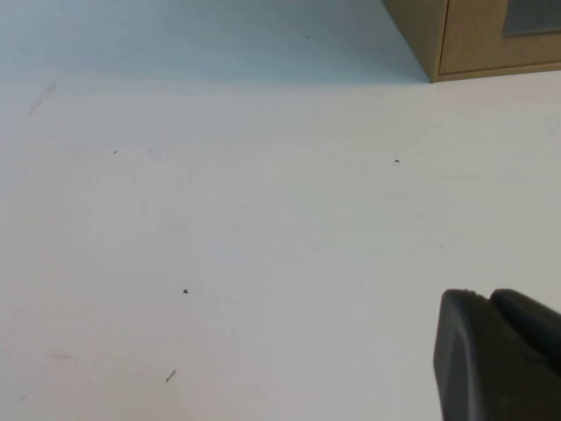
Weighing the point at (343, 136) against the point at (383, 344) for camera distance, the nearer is the point at (383, 344).
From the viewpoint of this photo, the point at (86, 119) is 42.4 centimeters away.
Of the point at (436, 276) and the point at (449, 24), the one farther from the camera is the point at (449, 24).
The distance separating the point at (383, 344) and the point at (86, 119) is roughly 29.9 centimeters.
